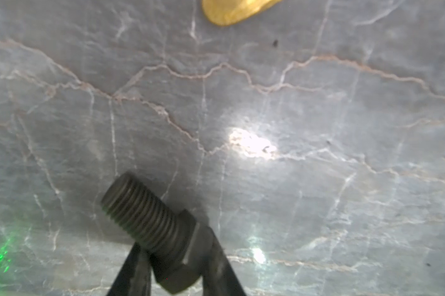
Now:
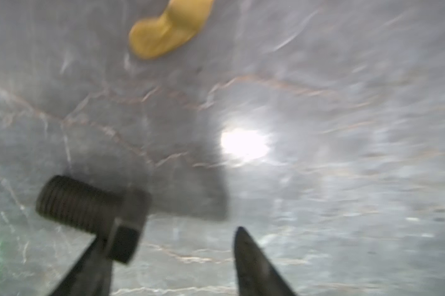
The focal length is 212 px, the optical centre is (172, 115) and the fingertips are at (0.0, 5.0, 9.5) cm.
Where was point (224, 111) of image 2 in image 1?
[296, 95]
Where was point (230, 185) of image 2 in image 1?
[287, 180]
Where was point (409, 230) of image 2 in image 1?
out of view
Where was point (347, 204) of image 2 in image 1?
[414, 210]
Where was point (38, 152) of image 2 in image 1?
[80, 131]
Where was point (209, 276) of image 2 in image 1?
[248, 277]
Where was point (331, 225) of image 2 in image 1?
[391, 232]
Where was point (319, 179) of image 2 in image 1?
[389, 180]
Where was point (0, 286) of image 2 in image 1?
[26, 272]
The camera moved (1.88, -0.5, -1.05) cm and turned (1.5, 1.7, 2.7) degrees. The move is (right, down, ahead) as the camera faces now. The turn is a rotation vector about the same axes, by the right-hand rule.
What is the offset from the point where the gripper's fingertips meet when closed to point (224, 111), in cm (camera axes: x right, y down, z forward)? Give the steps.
Same point in image 1: (296, 95)
Lens distortion: small
Corrected for the turn = (296, 95) rotated by (-1.5, -1.7, -2.7) degrees = (286, 95)
Shift in x = 286 − 224 = 62 px
Pixels from centre = 286 − 172 = 114 px
Depth = (focal length × move right − pixels from centre × move ahead) / shift = (212 × 1.88 − 114 × (-1.05)) / 62 = (398.56 − (-119.7)) / 62 = 518.26 / 62 = 8.4 cm
Right of the camera = (x − centre x) × depth / focal length = (224 − 172) × 8.4 / 212 = 2.1 cm
Down from the camera = (y − centre y) × depth / focal length = (111 − 115) × 8.4 / 212 = -0.2 cm
Offset = (right, down, depth) − fingertips = (2.1, -0.2, 8.4) − (0.0, 5.0, 9.5) = (2.1, -5.2, -1.1) cm
Is that point where the fingertips would close? no
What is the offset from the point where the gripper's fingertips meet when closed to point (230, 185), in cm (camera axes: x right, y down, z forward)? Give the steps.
Same point in image 1: (287, 180)
Lens distortion: small
Corrected for the turn = (287, 180) rotated by (-1.5, -1.7, -2.7) degrees = (283, 180)
Shift in x = 283 − 230 = 53 px
Pixels from centre = 283 − 172 = 111 px
Depth = (focal length × move right − pixels from centre × move ahead) / shift = (212 × 1.88 − 111 × (-1.05)) / 53 = (398.56 − (-116.55)) / 53 = 515.11 / 53 = 9.7 cm
Right of the camera ≈ 2.7 cm
Down from the camera ≈ 3.0 cm
Offset = (right, down, depth) − fingertips = (2.7, 3.0, 9.7) − (0.0, 5.0, 9.5) = (2.7, -2.0, 0.2) cm
Is that point where the fingertips would close? maybe
